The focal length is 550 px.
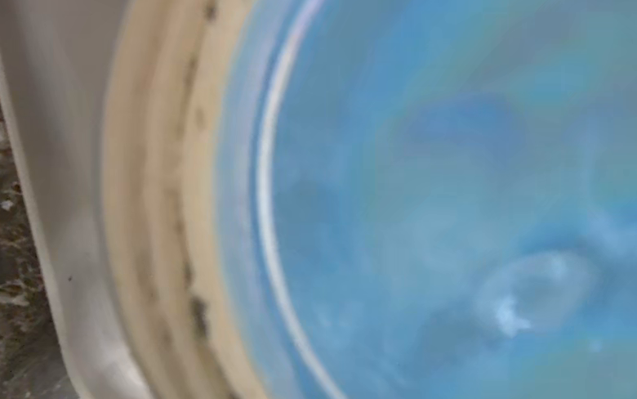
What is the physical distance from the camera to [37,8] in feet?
0.454

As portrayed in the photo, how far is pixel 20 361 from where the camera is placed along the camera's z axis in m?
0.152

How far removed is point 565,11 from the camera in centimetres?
5.4

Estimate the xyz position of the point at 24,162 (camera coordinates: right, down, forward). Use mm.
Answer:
(-81, -9, 140)

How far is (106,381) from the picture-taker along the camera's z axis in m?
0.154

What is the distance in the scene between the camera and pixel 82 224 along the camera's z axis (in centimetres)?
14.9

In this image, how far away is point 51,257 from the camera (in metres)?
0.144

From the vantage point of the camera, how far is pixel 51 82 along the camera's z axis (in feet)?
0.465

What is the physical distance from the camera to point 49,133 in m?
0.143

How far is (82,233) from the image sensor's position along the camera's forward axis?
0.488 ft
